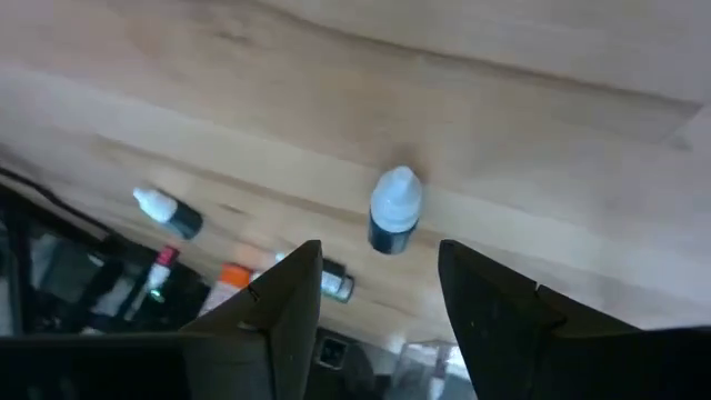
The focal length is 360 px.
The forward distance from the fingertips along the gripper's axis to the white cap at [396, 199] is 1.3 cm.
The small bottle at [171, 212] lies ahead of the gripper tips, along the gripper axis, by 12.3 cm.
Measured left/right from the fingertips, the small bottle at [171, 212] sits 13.1 cm to the left.
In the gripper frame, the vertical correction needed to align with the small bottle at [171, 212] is 3.6 cm down.
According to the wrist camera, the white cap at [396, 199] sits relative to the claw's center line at 1.5 cm up.
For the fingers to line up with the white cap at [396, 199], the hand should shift 0.3 cm to the right.
